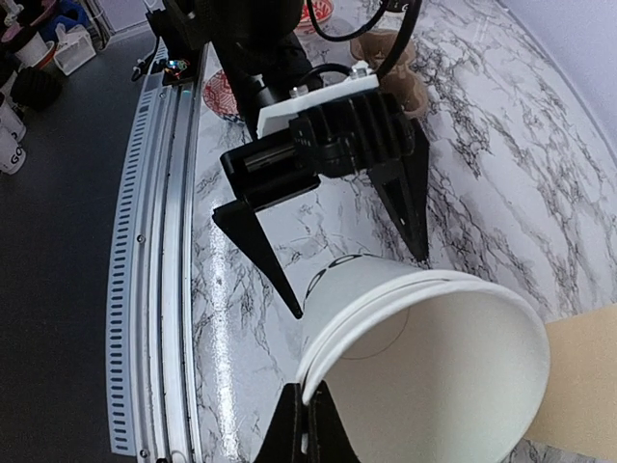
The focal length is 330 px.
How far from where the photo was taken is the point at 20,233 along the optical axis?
44.2cm

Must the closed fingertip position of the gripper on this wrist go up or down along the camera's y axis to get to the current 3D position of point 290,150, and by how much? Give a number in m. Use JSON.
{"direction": "up", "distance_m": 0.096}

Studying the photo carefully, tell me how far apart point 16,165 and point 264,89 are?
643mm

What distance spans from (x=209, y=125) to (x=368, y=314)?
1.510ft

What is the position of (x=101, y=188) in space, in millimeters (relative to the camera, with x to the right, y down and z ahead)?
(-312, -64, 456)

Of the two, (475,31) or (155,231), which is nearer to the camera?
(155,231)

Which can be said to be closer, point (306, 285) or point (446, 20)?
point (306, 285)

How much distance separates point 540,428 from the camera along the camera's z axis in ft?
0.62

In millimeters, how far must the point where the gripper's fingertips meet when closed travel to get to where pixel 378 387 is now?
73

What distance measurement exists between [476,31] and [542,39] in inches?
7.19

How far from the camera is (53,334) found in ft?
1.20

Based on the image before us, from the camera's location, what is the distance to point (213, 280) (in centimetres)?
37.8

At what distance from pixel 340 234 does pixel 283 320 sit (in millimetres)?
119

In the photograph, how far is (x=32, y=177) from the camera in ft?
1.62

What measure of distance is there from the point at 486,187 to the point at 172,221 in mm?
422

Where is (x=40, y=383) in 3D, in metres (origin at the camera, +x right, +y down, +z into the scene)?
(-0.372, 0.220, 0.337)

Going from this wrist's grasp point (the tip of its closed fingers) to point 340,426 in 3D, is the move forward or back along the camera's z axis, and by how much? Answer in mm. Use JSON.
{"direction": "back", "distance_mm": 25}

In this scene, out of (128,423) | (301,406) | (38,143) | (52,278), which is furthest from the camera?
(38,143)

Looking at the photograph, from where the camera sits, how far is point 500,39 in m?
0.53

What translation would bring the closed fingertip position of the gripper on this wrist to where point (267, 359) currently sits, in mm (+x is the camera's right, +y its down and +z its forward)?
(-37, 87, 244)

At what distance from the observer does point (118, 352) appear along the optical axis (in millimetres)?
352

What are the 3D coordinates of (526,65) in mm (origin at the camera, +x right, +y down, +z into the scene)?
(448, -325, 498)

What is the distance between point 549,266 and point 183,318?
0.46 m

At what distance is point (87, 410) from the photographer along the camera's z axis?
32.2cm

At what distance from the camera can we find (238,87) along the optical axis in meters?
0.20

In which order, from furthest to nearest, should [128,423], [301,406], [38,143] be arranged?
[38,143]
[128,423]
[301,406]

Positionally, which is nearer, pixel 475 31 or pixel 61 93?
pixel 475 31
